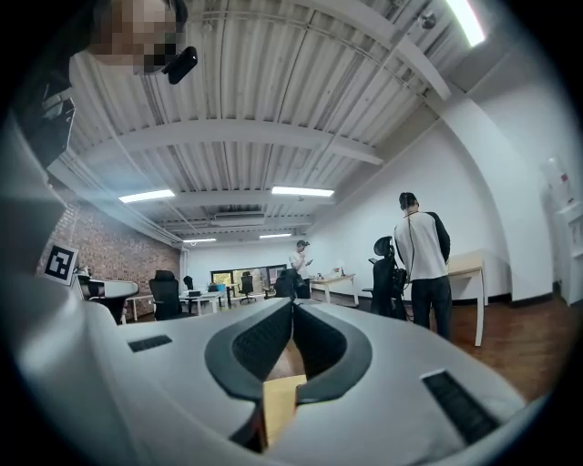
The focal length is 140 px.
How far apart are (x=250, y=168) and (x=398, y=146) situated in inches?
105.62

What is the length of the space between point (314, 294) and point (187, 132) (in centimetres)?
521.8

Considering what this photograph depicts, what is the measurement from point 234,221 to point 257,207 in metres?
0.77

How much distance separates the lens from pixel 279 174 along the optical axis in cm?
267.4

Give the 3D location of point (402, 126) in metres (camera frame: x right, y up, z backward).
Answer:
(1.837, 1.741, -1.604)

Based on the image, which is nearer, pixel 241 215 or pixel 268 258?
pixel 241 215

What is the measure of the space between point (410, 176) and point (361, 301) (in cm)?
277.2

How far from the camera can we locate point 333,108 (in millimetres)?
1435

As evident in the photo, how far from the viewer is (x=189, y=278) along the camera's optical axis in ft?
13.55

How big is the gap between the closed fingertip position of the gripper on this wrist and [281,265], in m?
5.39

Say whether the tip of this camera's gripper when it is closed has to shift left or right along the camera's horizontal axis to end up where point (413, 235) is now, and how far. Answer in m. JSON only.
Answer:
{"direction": "right", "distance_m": 0.981}

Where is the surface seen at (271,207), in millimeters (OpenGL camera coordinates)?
(-644, 670, -4021)

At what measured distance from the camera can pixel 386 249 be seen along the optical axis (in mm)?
1103

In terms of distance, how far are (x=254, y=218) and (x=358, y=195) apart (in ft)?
9.09

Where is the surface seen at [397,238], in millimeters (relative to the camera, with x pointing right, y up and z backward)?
(936, -84, -1052)

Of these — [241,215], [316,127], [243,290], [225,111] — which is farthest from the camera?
[243,290]

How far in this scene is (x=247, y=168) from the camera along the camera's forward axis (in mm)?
2357

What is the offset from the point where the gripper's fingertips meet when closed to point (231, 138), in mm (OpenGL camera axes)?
(-732, 1157, -1306)

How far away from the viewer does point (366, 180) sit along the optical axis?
2581 millimetres

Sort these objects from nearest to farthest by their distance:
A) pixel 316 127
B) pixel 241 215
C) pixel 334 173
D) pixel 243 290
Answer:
1. pixel 316 127
2. pixel 334 173
3. pixel 241 215
4. pixel 243 290

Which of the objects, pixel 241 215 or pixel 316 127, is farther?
pixel 241 215

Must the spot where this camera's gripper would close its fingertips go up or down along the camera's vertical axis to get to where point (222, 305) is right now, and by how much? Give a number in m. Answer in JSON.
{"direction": "down", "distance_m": 2.627}

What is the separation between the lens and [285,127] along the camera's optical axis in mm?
1585

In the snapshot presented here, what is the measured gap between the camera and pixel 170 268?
3993 millimetres

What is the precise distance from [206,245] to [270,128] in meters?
4.58

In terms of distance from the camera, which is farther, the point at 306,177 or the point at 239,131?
the point at 306,177

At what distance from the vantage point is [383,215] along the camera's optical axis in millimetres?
2384
